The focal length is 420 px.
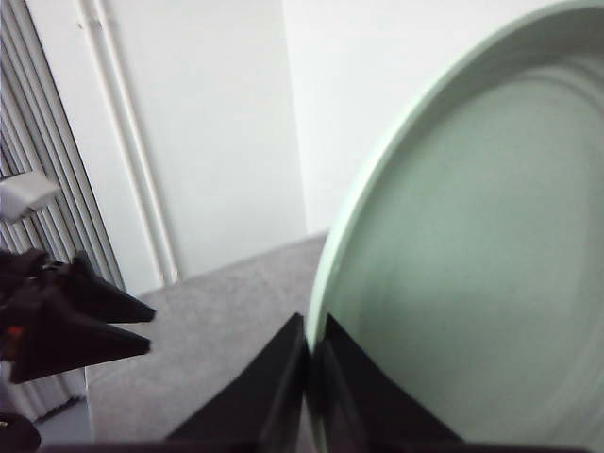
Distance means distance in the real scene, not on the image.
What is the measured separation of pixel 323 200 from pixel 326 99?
12.99 inches

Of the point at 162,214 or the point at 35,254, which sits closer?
the point at 35,254

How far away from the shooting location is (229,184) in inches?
55.60

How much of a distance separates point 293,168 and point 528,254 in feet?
4.21

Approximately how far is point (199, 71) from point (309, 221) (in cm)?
58.8

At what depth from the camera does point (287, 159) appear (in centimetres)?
140.3

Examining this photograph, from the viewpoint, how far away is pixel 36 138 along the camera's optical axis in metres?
1.23

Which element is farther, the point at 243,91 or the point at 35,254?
the point at 243,91

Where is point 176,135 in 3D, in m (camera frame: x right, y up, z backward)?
(-0.410, 0.276, -1.310)

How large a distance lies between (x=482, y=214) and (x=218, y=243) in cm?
141.5

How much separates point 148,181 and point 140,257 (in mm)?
288

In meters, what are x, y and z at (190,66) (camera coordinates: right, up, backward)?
(-0.341, 0.455, -1.222)

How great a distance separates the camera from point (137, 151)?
4.297 feet

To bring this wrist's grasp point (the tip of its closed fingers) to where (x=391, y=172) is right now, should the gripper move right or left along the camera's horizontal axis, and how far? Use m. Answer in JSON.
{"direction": "right", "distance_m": 0.023}

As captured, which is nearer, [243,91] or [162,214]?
[243,91]

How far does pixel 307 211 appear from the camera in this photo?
147.0 cm

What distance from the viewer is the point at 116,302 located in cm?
31.5

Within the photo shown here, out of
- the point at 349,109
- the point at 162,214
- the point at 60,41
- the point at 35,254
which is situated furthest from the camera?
the point at 162,214

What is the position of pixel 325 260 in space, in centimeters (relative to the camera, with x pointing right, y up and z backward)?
(0.4, -0.8, -10.2)

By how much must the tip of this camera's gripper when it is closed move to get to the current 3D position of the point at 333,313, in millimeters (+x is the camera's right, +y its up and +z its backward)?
(6, 5, 4)

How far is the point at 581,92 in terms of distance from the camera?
143 millimetres

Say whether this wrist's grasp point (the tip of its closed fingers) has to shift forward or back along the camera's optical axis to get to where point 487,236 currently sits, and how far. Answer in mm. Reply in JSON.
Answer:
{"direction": "forward", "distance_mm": 28}

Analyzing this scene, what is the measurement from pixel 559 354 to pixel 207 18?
1.23 metres

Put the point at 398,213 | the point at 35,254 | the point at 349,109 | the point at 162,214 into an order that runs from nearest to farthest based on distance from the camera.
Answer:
the point at 398,213, the point at 35,254, the point at 349,109, the point at 162,214

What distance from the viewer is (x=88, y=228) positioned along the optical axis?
4.612ft

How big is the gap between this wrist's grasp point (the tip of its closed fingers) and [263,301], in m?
0.64

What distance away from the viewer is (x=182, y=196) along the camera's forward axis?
140.9 cm
